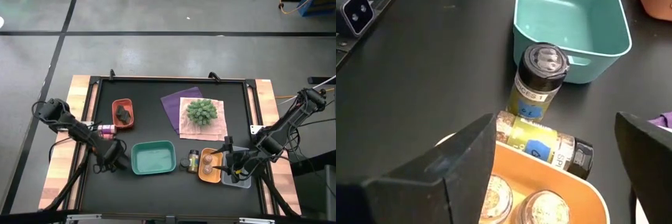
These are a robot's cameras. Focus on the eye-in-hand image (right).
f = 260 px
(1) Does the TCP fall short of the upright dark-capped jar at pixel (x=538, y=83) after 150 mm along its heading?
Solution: No.
